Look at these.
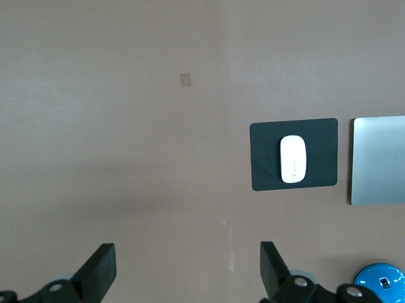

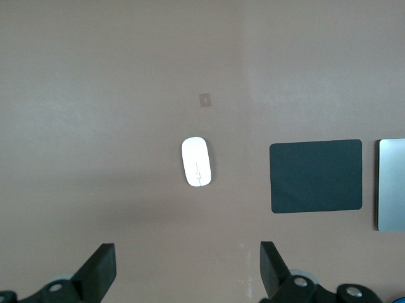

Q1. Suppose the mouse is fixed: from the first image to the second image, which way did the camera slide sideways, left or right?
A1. Right

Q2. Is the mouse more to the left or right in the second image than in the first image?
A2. Left

